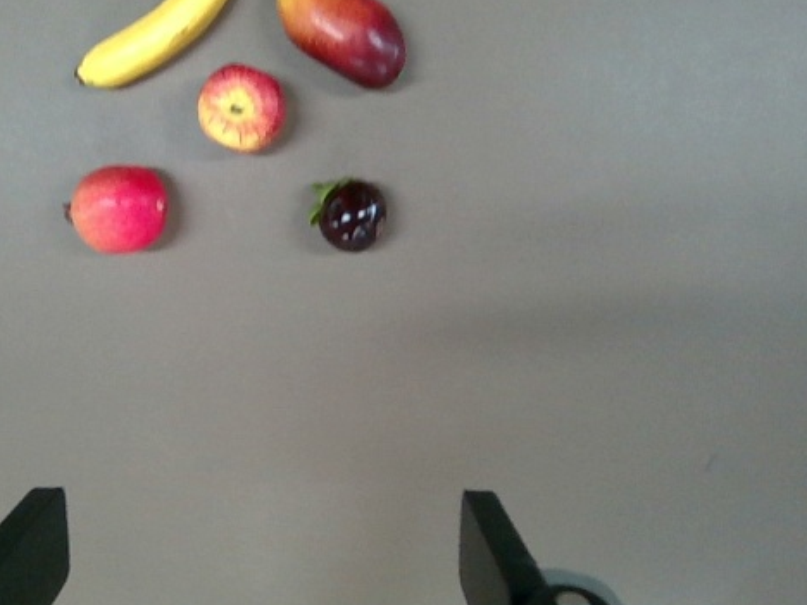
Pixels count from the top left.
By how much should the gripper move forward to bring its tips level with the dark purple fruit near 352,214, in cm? 38.9
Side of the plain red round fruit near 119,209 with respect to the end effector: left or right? left
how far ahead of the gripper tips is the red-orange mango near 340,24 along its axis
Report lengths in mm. 373
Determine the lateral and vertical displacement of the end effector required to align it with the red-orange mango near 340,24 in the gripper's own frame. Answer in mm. right: 37, then up: 222
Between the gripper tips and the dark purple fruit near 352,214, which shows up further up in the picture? the dark purple fruit near 352,214
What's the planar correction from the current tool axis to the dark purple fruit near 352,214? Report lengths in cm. right: 4.8, then up: 7.6
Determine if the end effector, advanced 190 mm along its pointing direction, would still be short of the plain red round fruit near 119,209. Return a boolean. true
